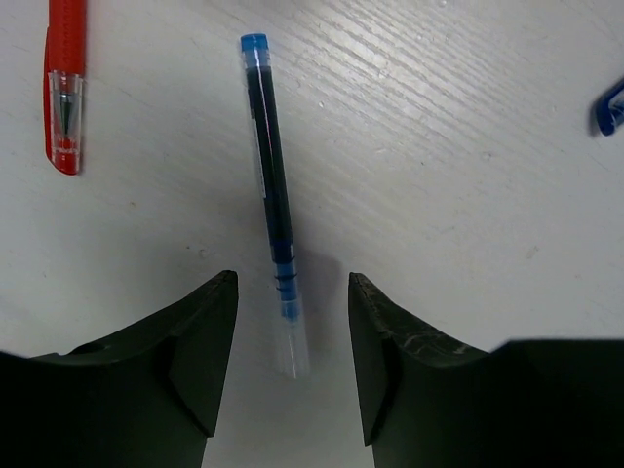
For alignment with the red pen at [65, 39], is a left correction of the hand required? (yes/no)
yes

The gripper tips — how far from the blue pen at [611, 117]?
14 centimeters

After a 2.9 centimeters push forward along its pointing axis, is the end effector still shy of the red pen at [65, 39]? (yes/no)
yes

